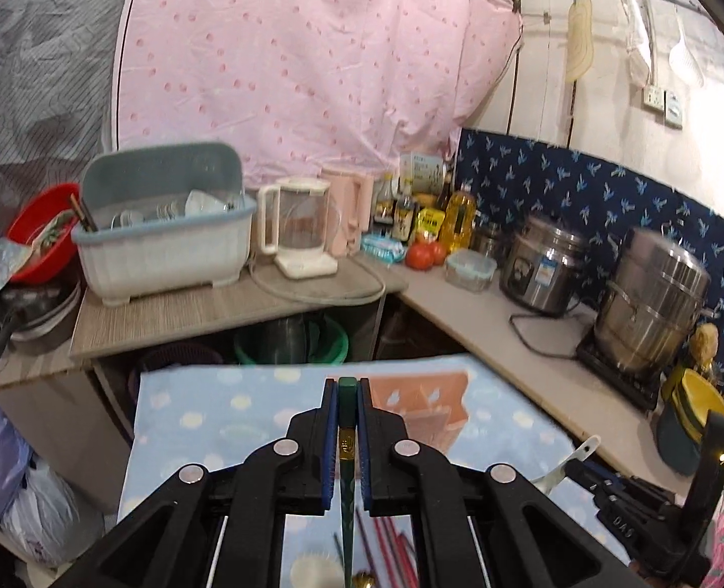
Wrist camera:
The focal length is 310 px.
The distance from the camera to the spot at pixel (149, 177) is 0.60 m.
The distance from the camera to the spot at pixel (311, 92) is 0.78 m.
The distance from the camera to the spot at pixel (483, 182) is 1.19 m.
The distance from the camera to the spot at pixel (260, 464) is 0.06 m.
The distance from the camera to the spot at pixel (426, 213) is 1.09 m.
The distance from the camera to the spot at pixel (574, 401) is 0.51 m.
